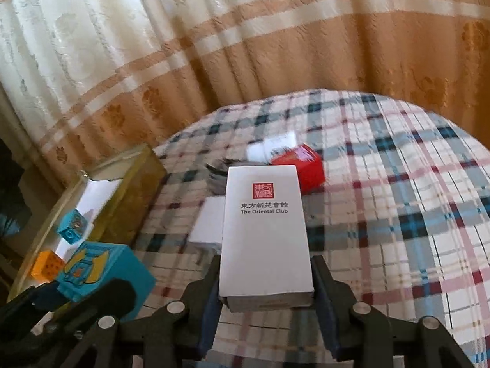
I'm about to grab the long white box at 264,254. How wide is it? approximately 3.8 cm
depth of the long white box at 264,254 approximately 10.1 cm
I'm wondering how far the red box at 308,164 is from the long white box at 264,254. approximately 12.1 cm
